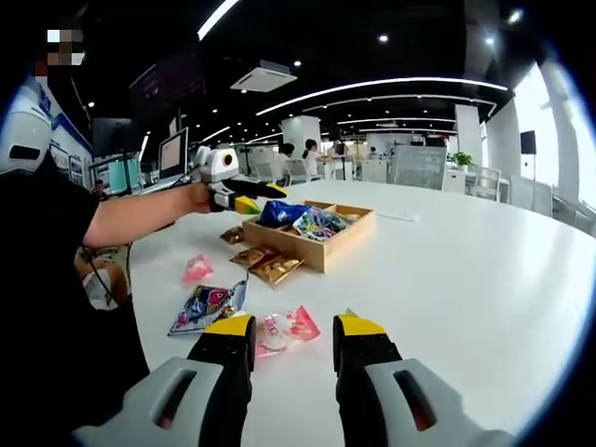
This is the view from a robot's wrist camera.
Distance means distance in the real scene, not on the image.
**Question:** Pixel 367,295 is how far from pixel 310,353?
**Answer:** That's roughly 103 mm.

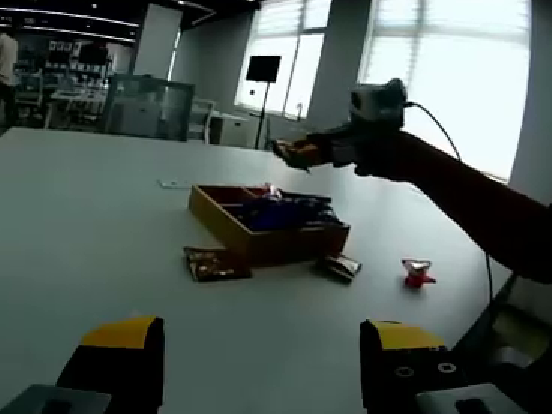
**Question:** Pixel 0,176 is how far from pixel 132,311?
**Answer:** That's roughly 447 mm.

